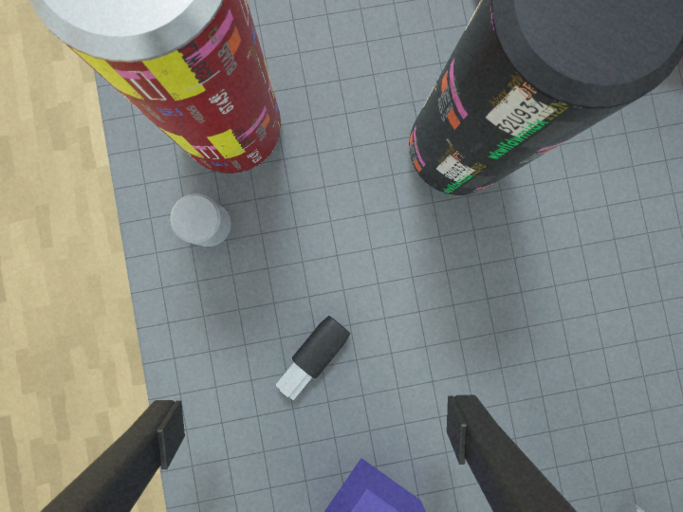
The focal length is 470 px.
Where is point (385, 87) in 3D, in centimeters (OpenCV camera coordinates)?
(2.4, -9.1, 25.2)

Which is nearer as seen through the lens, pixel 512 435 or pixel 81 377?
pixel 512 435

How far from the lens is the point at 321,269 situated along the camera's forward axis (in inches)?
9.70

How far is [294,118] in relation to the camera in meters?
0.25

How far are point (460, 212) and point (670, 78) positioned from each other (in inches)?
5.46

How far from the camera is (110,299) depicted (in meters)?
0.87

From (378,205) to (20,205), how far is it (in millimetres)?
886

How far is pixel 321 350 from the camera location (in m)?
0.23

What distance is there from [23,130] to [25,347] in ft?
1.34

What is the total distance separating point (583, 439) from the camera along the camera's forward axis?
0.805ft

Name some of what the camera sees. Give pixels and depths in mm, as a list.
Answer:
- can (180, 70): 129 mm
- plug (313, 356): 232 mm
- cylinder (200, 220): 220 mm

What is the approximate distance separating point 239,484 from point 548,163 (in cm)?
23.4

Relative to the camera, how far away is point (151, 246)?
244 mm

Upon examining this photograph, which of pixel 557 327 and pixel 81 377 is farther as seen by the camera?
pixel 81 377

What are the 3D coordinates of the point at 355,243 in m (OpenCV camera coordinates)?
(0.007, -0.007, 0.247)

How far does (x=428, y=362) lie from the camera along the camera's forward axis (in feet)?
0.81

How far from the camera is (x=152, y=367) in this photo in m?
0.24
